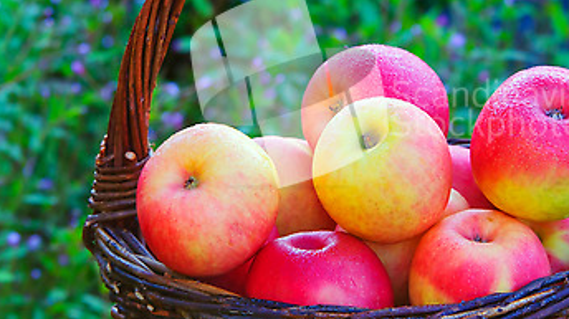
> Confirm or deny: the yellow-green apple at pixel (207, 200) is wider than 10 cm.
No
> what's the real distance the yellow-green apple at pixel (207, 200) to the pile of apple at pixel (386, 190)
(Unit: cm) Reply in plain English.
The real-world distance between the yellow-green apple at pixel (207, 200) and the pile of apple at pixel (386, 190) is approximately 8.9 cm.
